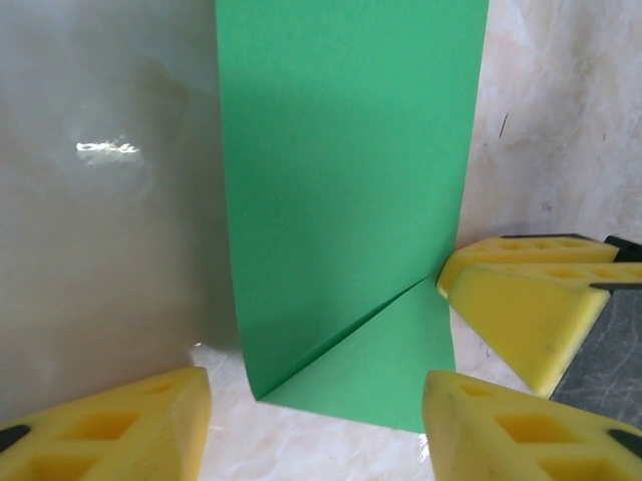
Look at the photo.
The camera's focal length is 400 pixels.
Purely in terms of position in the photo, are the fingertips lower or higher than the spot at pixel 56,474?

higher

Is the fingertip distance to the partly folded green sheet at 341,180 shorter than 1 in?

nope

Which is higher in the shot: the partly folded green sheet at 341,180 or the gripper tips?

the partly folded green sheet at 341,180

